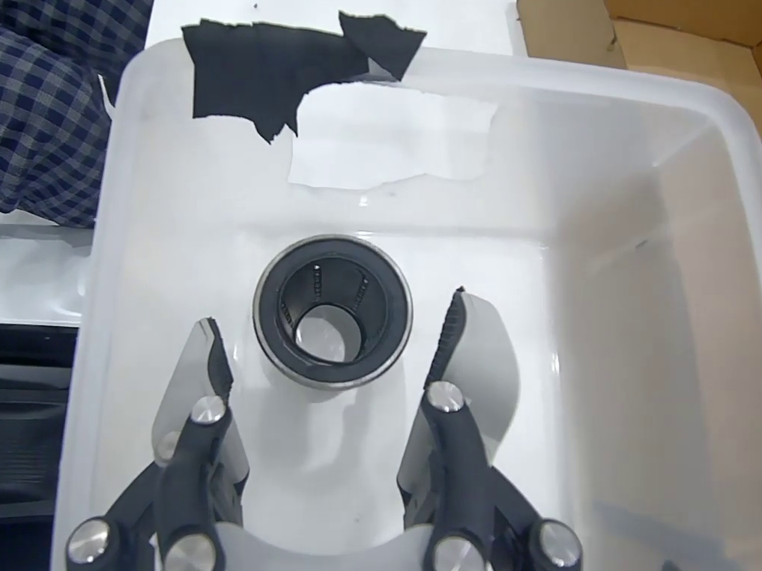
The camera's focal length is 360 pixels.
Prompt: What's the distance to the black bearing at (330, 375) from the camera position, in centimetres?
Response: 11.1

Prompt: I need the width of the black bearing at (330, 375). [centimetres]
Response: 5.1

